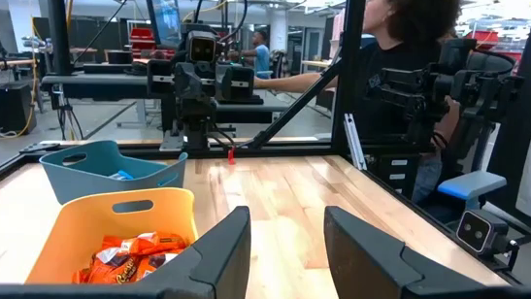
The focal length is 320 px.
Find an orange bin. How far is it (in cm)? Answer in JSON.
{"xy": [89, 219], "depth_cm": 36.3}
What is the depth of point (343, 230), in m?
0.087
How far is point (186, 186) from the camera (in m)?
0.591
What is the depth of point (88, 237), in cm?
36.2
